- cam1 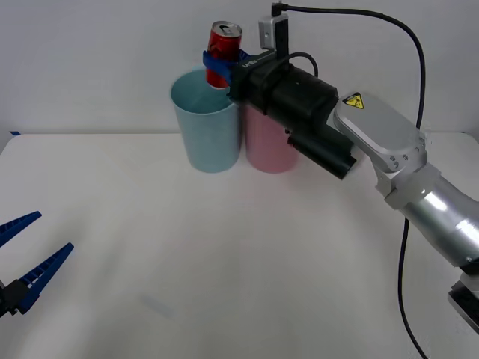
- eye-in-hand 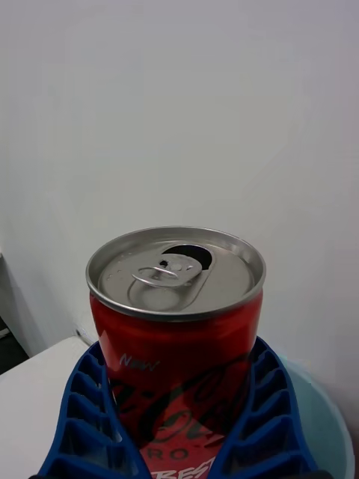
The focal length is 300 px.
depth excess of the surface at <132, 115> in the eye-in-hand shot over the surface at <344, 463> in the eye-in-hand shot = 5.1 inches
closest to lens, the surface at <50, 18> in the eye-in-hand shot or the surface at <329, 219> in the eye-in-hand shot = the surface at <329, 219> in the eye-in-hand shot
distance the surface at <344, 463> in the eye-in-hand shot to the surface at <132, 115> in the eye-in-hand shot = 13.8 inches
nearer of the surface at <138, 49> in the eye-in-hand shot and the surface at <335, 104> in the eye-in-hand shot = the surface at <335, 104> in the eye-in-hand shot
